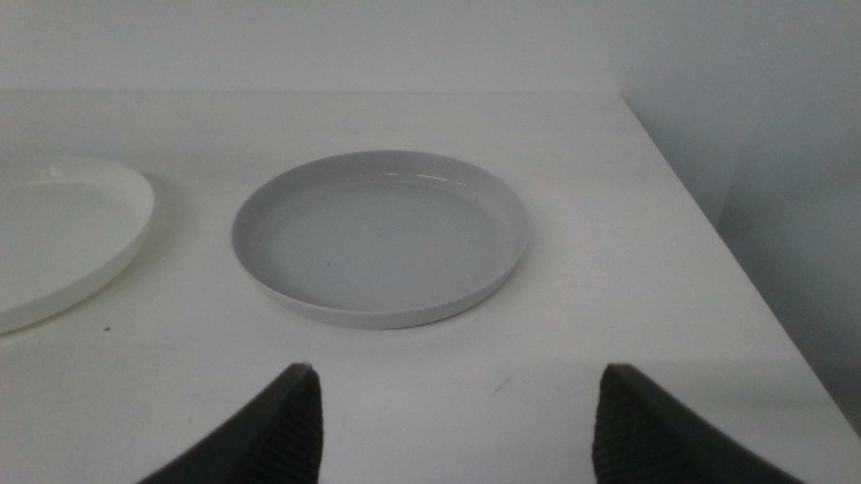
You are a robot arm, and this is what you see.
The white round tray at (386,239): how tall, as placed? 0.02 m
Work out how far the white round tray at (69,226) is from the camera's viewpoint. 0.42 m
